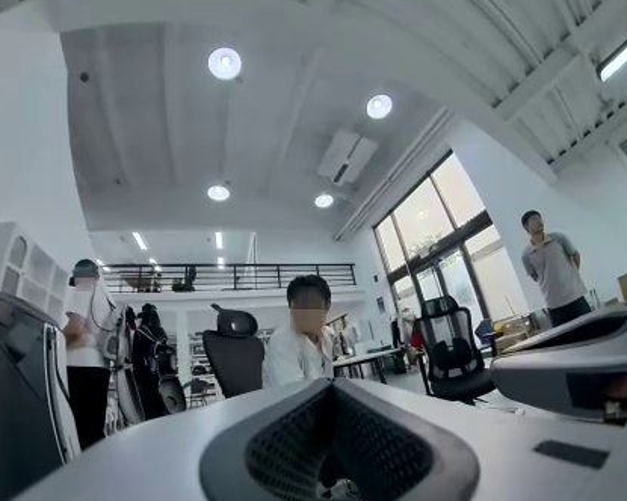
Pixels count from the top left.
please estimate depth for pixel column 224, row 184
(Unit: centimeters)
573 centimetres.
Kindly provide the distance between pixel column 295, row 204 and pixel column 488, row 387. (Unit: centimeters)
663 centimetres.
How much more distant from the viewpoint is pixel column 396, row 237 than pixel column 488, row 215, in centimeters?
274 centimetres.
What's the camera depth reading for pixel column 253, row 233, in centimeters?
687 centimetres.
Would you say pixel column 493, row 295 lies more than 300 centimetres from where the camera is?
Yep.
